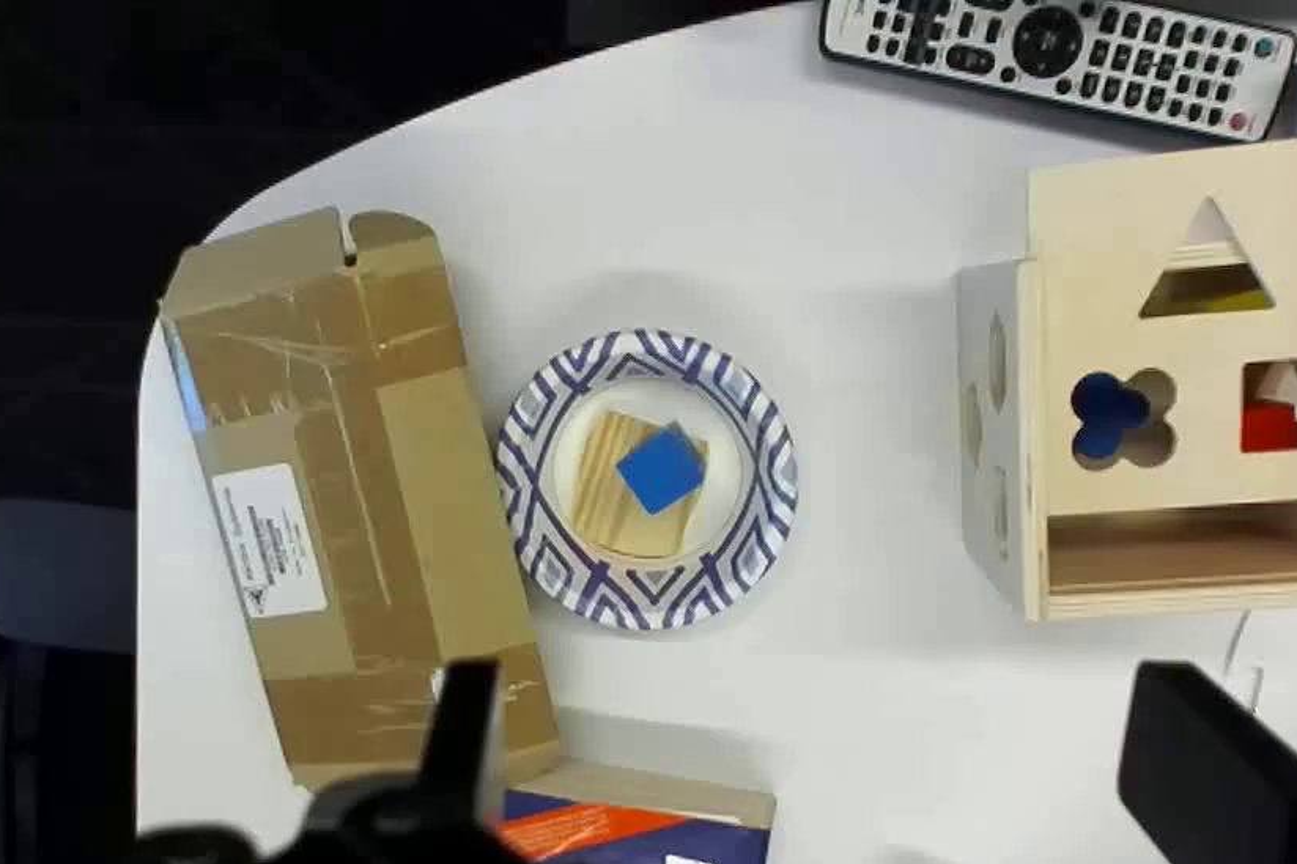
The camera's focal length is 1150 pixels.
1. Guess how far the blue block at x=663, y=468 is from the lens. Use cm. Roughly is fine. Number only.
56
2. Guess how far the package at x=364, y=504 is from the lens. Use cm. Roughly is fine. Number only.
55
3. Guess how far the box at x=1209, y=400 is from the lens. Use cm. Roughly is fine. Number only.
44
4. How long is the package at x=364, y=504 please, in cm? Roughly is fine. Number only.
26
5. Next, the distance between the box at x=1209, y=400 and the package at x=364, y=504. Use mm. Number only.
362
